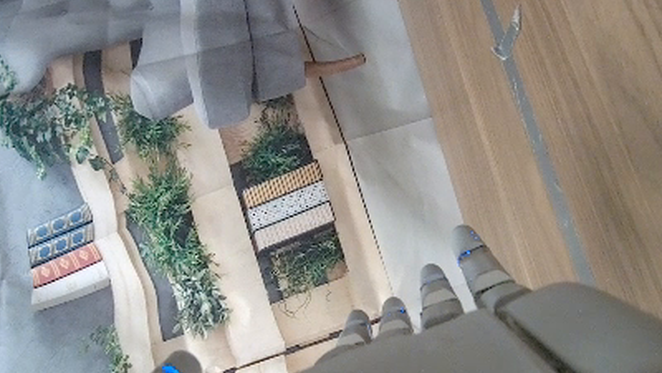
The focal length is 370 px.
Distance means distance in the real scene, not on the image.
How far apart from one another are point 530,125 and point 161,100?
0.541m

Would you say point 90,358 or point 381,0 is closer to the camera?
point 90,358

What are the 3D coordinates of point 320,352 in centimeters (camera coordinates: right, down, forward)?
(-1.6, 22.8, 51.7)

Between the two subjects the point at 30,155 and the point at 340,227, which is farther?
the point at 30,155

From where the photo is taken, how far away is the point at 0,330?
0.580m

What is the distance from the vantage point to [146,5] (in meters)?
0.748

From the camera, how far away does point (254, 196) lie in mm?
566

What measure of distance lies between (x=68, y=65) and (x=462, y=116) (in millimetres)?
641

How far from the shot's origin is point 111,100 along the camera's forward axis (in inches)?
24.46

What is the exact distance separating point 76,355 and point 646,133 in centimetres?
71.4

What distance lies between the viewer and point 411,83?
1.991 feet

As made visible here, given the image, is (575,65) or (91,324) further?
(91,324)

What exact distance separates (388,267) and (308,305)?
12.9 centimetres

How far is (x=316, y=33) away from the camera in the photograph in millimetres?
674

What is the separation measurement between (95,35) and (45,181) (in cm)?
25.2

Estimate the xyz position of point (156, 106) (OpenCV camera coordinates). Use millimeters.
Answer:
(-278, -111, 612)

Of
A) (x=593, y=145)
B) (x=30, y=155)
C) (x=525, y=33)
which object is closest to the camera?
(x=593, y=145)

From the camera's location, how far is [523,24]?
0.864 ft

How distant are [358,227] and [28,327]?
56.0 cm

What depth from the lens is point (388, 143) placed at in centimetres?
57.1

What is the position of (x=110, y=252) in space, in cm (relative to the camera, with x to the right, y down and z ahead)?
(-36.1, 10.3, 59.4)

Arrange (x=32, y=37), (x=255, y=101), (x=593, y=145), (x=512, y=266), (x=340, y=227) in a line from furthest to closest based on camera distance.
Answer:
(x=32, y=37) > (x=255, y=101) > (x=340, y=227) > (x=512, y=266) > (x=593, y=145)

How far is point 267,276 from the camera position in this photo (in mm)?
540
